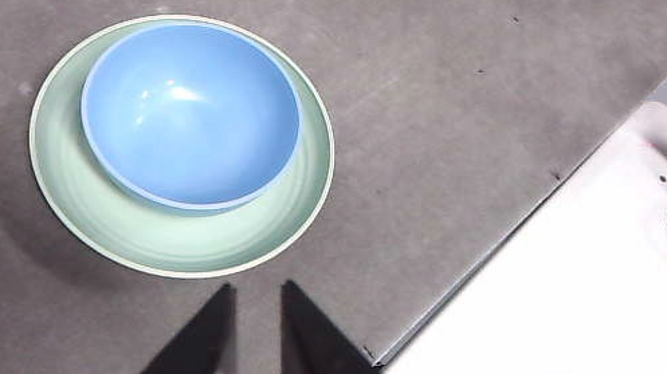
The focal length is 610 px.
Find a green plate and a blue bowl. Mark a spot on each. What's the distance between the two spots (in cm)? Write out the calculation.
Green plate: at (152, 240), depth ≈ 38.1 cm
Blue bowl: at (191, 110), depth ≈ 43.1 cm
Offset across the image ≈ 8.7 cm
Depth offset = 43.1 - 38.1 = 5.0 cm
Straight-line distance = √(offset across the image² + depth offset²) = √(8.7² + 5.0²) = 10.0 cm
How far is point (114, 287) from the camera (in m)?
0.374
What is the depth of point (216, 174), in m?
0.411
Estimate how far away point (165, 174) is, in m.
0.404
